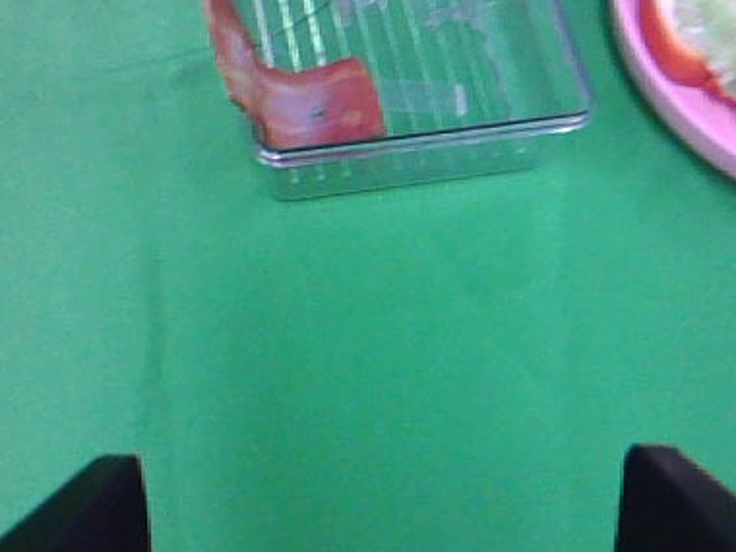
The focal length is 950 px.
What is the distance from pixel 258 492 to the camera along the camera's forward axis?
0.35m

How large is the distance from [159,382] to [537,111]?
197 millimetres

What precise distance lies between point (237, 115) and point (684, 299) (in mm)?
202

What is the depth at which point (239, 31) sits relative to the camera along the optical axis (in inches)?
13.69

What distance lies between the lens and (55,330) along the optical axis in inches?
14.39

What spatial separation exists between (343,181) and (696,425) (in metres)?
0.17

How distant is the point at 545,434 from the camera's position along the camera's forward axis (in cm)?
36.7

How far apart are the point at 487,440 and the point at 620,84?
178mm

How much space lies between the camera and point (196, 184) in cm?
39.3

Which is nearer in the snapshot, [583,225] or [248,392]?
[248,392]

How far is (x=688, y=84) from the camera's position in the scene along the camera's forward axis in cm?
42.2

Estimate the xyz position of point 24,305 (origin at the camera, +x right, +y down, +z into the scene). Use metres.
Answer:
(-0.131, 0.011, 0.368)

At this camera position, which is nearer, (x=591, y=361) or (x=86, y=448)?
(x=86, y=448)

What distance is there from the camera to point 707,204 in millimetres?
411

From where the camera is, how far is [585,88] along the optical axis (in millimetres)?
370

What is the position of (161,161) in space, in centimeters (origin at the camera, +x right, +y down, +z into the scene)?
(-8.5, -4.7, 39.6)

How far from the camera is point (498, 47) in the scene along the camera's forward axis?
43.0 centimetres

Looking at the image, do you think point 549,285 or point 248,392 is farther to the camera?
point 549,285

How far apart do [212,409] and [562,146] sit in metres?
0.19

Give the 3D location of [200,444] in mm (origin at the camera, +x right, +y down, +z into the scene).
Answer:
(-62, 62, 355)

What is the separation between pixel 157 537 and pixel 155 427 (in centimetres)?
3.9
